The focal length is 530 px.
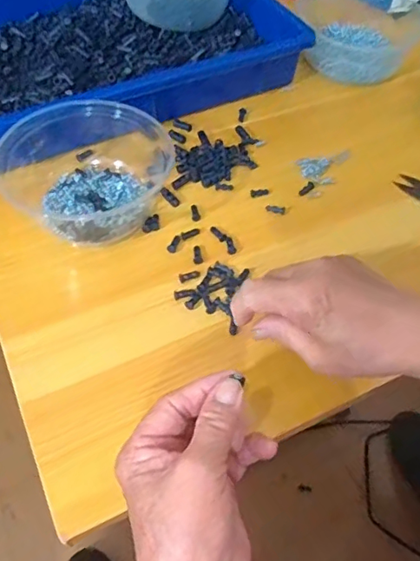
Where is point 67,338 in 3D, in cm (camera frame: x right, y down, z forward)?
(-10.4, 4.2, 38.8)

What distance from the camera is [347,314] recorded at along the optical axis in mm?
304

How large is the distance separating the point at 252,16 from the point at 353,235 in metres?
0.31

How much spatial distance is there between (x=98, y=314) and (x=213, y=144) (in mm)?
212

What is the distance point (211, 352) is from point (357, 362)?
0.383 feet

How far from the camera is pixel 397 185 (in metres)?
0.49

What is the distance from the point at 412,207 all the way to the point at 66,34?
1.353ft

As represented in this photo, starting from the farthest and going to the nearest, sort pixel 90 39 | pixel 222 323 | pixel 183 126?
pixel 90 39, pixel 183 126, pixel 222 323

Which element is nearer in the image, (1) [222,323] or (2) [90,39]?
(1) [222,323]

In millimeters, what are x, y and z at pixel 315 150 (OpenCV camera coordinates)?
(103, -127, 515)

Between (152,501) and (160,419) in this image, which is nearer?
(152,501)

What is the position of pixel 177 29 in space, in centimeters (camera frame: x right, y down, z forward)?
(-3.6, -27.9, 59.2)

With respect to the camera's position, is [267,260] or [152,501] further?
[267,260]

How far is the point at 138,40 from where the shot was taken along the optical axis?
1.953ft

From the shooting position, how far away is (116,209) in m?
0.45

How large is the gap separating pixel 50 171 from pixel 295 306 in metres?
0.29

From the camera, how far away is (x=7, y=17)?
1.966 feet

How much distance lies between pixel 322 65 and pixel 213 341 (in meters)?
0.36

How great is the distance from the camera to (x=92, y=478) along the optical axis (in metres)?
0.33

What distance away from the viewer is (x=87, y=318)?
0.40 meters

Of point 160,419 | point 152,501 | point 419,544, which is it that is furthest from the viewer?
point 419,544

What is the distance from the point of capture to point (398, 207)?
476mm

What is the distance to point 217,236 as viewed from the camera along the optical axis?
0.44 meters
